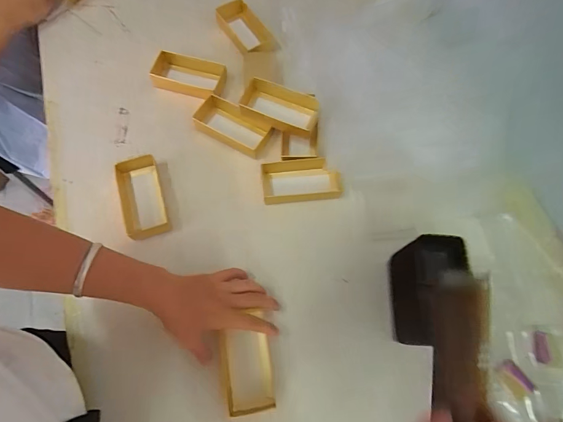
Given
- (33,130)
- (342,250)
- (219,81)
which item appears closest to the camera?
(342,250)

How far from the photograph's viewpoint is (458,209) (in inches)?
20.04

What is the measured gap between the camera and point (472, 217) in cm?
51.4

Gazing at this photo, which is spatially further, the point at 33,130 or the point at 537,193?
the point at 33,130

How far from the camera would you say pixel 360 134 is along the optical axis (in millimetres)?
503

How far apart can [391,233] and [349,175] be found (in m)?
0.103

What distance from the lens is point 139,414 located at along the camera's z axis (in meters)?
0.429

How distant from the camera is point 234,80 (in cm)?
63.2

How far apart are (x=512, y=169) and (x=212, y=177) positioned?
0.445 meters

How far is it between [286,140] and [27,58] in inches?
24.61

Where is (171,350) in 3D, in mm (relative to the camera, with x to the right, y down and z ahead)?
(-138, 175, 448)

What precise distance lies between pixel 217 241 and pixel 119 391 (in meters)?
0.221

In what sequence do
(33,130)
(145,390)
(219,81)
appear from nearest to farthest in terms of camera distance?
(145,390), (219,81), (33,130)

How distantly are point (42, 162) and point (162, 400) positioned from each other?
26.39 inches

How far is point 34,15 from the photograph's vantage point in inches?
24.97

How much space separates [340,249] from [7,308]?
450mm

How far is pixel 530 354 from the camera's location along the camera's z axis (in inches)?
17.95

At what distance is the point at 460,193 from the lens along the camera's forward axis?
0.511 metres

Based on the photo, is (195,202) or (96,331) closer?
(96,331)

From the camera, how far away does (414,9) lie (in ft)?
2.004

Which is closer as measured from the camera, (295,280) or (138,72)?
(295,280)

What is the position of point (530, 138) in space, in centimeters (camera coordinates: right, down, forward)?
(35.5, -10.4, 50.4)

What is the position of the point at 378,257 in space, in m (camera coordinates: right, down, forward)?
(0.135, 0.065, 0.492)
